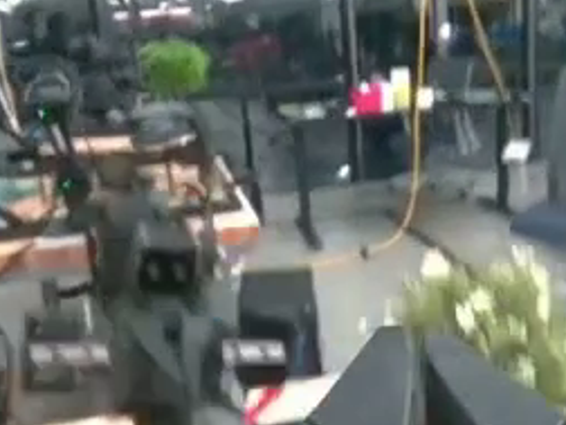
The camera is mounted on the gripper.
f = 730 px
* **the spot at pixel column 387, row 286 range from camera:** 3595 mm
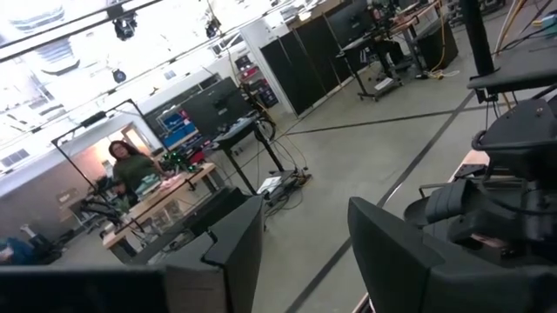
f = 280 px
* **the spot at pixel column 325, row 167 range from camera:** 3403 mm
